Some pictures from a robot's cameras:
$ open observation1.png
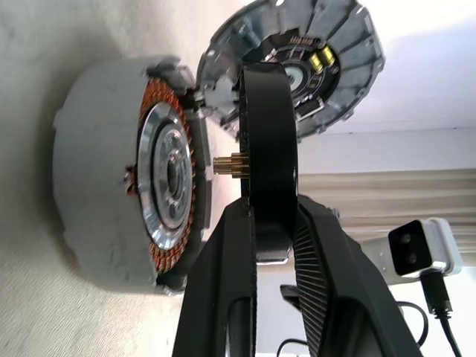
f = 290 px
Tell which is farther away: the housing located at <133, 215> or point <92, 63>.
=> point <92, 63>
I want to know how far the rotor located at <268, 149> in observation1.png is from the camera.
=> about 0.087 m
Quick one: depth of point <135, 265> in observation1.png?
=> about 0.084 m
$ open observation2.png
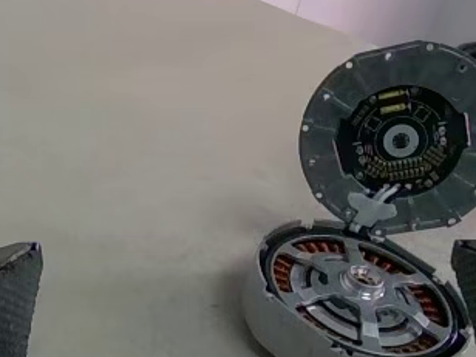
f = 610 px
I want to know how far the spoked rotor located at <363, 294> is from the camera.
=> about 0.260 m
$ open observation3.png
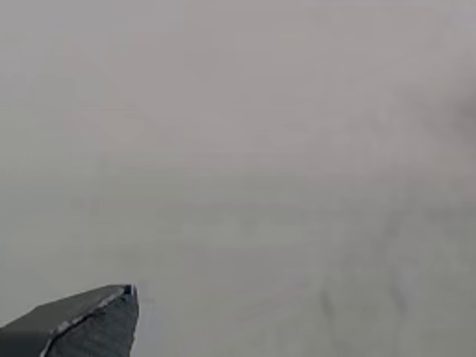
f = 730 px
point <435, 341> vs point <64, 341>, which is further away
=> point <435, 341>
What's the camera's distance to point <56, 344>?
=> about 0.075 m
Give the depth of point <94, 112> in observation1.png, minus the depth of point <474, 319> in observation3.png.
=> -0.127 m
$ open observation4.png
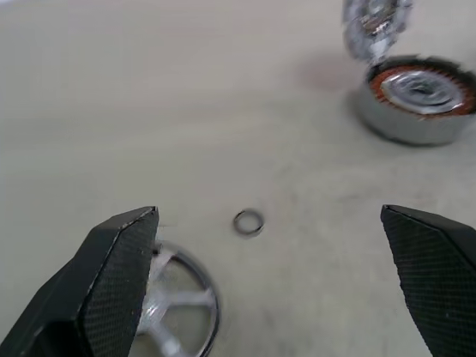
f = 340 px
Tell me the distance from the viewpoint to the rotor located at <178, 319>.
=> about 0.181 m
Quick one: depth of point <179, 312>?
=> about 0.183 m
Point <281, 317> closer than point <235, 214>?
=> yes
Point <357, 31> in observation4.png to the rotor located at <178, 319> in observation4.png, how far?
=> about 0.262 m
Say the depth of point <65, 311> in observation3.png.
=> about 0.085 m
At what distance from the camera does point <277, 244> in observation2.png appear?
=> about 0.281 m
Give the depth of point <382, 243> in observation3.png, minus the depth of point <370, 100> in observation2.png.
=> -0.047 m
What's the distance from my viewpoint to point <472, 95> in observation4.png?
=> about 0.268 m
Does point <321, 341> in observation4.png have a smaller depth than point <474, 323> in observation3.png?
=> yes
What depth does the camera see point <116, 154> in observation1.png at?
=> about 0.078 m
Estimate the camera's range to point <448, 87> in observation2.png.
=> about 0.267 m
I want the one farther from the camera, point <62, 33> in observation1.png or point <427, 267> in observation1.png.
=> point <427, 267> in observation1.png
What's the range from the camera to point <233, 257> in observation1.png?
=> about 0.066 m
